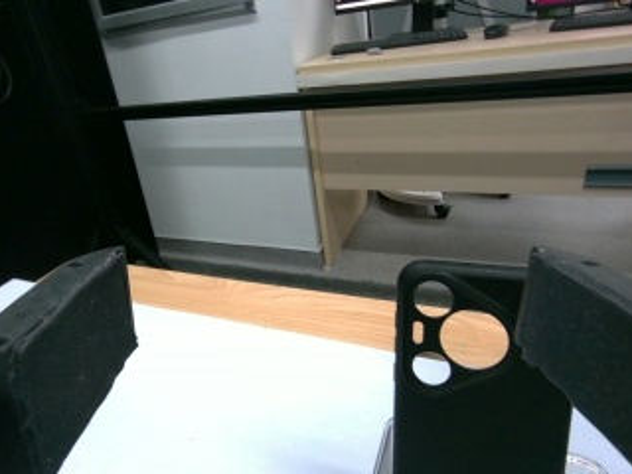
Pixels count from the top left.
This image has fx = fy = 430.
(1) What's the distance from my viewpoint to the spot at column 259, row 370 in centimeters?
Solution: 37.7 centimetres
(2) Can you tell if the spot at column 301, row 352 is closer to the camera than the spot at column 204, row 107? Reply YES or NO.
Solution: YES
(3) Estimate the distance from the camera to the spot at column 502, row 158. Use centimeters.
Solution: 128.8 centimetres
